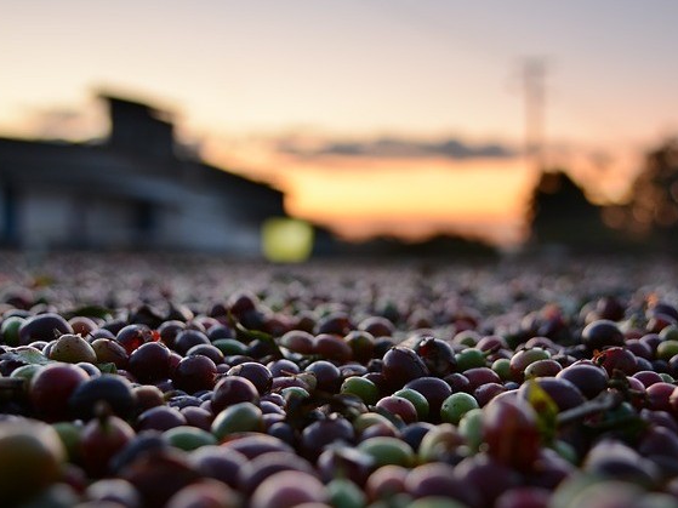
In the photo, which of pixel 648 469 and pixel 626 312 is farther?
pixel 626 312

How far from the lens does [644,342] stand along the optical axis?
3.92 meters

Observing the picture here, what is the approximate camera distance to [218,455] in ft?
6.31

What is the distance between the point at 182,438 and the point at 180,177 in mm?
34862

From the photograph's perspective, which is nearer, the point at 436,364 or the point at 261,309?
the point at 436,364

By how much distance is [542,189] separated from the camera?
1854 inches

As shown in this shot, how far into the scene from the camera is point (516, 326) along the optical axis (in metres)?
5.44

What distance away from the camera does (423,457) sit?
2.14m

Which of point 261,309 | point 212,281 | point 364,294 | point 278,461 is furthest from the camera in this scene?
point 212,281

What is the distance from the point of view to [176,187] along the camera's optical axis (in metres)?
35.6

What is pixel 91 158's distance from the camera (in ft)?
109

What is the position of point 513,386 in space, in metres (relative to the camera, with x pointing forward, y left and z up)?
(3.13, -0.64, -0.48)

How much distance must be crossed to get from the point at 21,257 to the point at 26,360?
15010 millimetres

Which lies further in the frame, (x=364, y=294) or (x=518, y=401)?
(x=364, y=294)

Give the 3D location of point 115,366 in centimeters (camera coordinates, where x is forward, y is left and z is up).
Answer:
(312, 81, -41)

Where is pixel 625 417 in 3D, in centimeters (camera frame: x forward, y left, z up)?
(229, -76, -44)

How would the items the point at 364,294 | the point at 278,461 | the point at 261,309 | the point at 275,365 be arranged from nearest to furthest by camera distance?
the point at 278,461 < the point at 275,365 < the point at 261,309 < the point at 364,294

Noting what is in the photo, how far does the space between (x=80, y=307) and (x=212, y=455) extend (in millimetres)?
3420

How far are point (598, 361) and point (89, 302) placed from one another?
14.4 ft

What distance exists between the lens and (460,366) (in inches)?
142

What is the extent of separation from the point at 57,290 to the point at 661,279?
391 inches

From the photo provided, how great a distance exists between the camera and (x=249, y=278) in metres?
12.8

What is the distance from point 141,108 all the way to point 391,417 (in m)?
37.2
